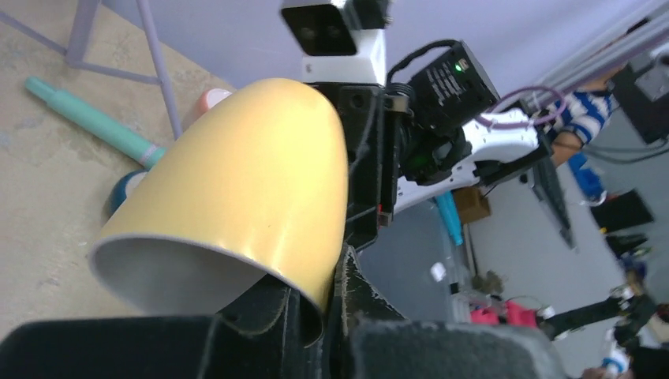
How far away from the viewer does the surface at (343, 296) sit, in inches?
Somewhere near 3.4 inches.

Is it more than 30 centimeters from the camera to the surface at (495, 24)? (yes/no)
Yes

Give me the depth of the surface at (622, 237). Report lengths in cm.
222.1 centimeters, roughly.

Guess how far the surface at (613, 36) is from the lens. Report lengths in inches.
25.8 inches from the camera.

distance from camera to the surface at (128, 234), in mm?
Looks like 90 millimeters.

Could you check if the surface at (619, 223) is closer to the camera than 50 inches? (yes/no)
No

